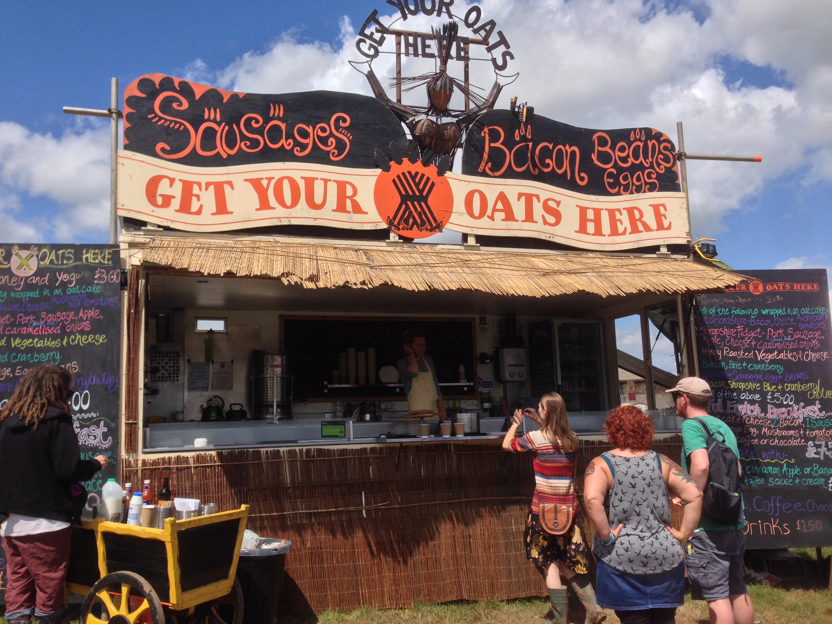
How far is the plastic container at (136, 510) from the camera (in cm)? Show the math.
Edge pixels: (138, 491), (133, 525)
Physical size ≈ 18.8 cm
Size in the image = √((138 − 133)² + (525 − 491)²) = 34 px
Focal length ≈ 790 px
Distance = focal length × physical size / size in the image = 790 × 18.8 / 34 = 436.8 cm
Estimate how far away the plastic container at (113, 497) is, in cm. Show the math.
Edge pixels: (113, 478), (110, 521)
Physical size ≈ 24.8 cm
Size in the image = √((113 − 110)² + (521 − 478)²) = 43 px
Distance = focal length × physical size / size in the image = 790 × 24.8 / 43 = 455.6 cm
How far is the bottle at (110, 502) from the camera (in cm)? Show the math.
Edge pixels: (112, 478), (111, 521)
Physical size ≈ 24.9 cm
Size in the image = √((112 − 111)² + (521 − 478)²) = 43 px
Distance = focal length × physical size / size in the image = 790 × 24.9 / 43 = 457.5 cm
